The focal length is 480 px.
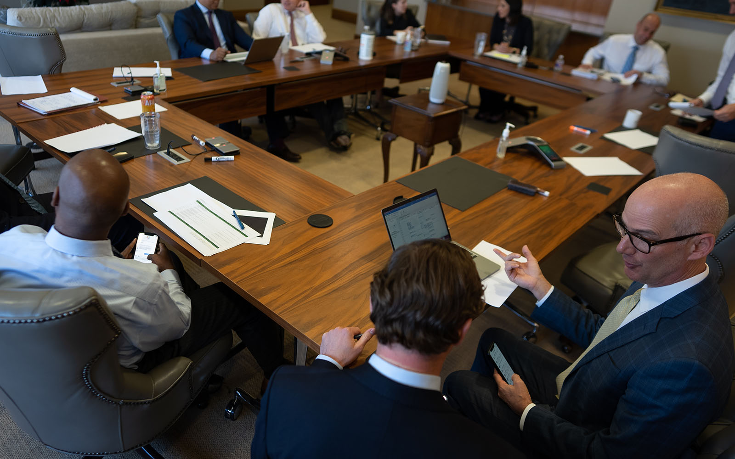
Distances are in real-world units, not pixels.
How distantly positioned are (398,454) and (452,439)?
0.10 meters

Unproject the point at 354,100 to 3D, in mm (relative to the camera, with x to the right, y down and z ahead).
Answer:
(-135, -1381, 5176)

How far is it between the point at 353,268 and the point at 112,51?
13.5 feet

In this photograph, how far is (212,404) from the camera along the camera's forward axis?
1.92 metres

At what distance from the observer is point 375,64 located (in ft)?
13.6

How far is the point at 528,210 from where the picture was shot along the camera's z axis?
211 centimetres

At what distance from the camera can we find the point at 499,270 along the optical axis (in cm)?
169

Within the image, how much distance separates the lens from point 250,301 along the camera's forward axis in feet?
4.76

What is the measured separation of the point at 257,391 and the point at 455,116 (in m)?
2.41

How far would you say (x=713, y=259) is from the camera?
1.96 metres

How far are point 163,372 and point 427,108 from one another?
258 centimetres

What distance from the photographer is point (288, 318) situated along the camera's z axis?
1374mm

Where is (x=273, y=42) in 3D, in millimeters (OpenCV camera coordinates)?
(-701, -1397, 3604)

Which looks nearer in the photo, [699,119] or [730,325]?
[730,325]

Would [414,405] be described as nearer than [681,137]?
Yes

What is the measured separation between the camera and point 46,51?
9.46 feet

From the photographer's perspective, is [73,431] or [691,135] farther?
[691,135]

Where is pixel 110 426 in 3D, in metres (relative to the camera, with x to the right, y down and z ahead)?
(-0.66, 0.51, 1.25)

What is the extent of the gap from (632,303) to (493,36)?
481 centimetres

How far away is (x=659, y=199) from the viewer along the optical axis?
49.7 inches

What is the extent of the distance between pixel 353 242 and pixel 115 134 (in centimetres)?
137

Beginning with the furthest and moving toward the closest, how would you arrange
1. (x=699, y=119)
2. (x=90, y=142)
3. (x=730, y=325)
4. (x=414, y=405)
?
(x=699, y=119) > (x=90, y=142) > (x=730, y=325) > (x=414, y=405)

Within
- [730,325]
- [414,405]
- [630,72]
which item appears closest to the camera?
[414,405]
